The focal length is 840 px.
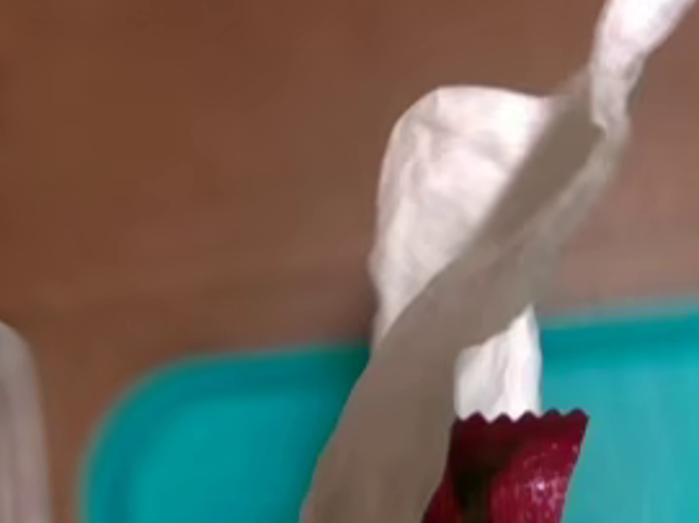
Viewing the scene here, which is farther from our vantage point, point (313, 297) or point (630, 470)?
point (313, 297)

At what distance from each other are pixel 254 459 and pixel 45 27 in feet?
0.654

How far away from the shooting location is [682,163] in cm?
29.9

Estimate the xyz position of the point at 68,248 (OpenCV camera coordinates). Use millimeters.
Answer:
(-110, -5, 331)

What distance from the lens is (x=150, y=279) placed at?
12.72 inches

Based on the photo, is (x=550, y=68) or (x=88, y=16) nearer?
(x=550, y=68)

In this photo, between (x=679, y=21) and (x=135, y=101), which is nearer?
(x=679, y=21)

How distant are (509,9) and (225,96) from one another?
0.114 meters

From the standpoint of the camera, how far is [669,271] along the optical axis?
0.292 meters

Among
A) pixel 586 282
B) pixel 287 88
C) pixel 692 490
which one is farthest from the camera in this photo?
pixel 287 88

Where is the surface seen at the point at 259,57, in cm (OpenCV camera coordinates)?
(-3.5, -8.0, 33.5)

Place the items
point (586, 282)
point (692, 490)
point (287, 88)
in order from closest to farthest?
point (692, 490)
point (586, 282)
point (287, 88)

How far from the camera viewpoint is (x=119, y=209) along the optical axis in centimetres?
33.1

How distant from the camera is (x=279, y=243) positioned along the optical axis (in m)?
0.318

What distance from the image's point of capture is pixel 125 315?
1.055 ft

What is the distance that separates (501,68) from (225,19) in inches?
4.40

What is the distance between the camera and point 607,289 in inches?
11.60

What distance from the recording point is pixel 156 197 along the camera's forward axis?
33.0cm

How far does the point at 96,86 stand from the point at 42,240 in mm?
66

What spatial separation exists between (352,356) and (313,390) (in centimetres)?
1.9

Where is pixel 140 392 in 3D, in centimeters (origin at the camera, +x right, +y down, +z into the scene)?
(-7.6, 4.8, 30.4)

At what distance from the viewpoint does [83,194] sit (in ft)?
1.099

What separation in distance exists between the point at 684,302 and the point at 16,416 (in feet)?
0.808
